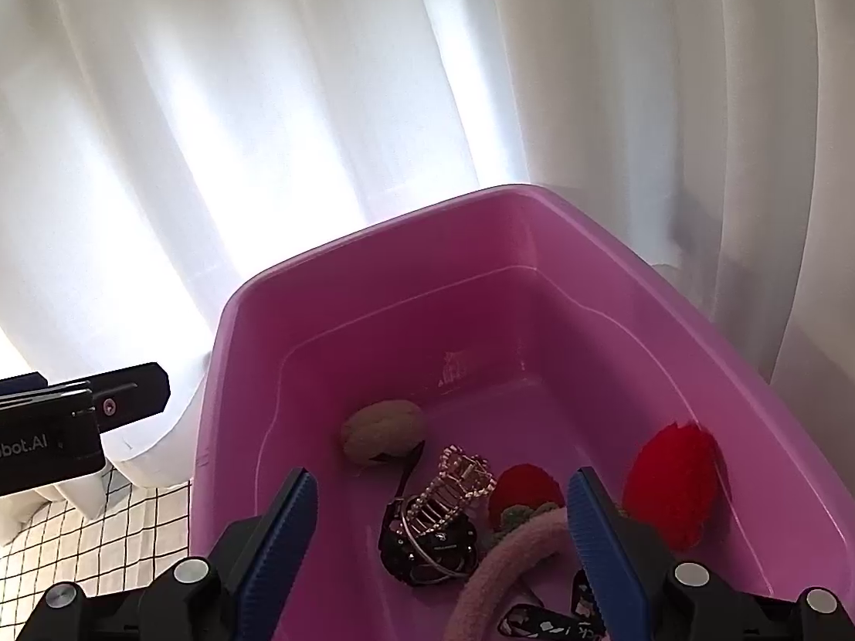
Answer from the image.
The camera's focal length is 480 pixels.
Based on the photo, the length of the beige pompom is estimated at 6.7 cm.
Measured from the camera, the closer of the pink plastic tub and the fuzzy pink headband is the pink plastic tub.
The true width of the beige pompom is 4.4 cm.
